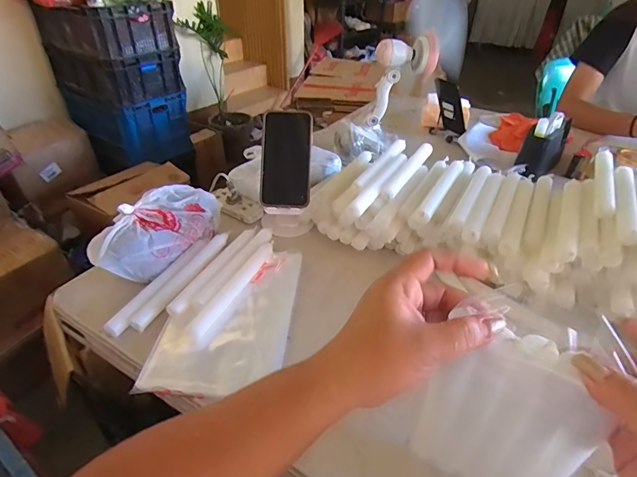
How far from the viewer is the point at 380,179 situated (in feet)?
2.085

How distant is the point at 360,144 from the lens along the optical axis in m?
0.936

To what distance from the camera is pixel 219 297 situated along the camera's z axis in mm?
541

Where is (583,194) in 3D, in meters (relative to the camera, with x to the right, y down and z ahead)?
(0.370, -0.061, 0.551)

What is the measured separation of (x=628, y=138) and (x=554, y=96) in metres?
0.468

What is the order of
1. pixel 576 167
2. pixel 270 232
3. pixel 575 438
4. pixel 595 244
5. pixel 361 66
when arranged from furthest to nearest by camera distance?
pixel 361 66 → pixel 576 167 → pixel 270 232 → pixel 595 244 → pixel 575 438

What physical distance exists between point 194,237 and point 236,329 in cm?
19.0

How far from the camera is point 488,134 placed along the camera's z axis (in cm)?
107.9

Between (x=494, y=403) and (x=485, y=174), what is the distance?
0.444 m

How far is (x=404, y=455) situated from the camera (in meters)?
0.376

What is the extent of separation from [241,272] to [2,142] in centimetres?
130.8

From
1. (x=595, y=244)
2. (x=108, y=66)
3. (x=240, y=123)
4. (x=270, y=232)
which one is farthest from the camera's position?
(x=240, y=123)

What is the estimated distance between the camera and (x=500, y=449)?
306mm

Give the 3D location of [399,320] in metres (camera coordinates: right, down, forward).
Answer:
(0.049, 0.049, 0.240)

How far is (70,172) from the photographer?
6.375ft

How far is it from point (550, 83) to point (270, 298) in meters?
1.440

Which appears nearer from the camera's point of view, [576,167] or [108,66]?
[576,167]

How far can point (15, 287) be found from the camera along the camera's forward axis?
44.85 inches

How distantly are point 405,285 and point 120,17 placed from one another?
2.005 m

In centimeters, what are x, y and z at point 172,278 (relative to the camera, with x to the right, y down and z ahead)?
(-20.4, 5.7, 56.2)

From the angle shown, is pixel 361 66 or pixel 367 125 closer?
pixel 367 125

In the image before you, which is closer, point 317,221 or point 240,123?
point 317,221

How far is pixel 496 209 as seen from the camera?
0.557 meters
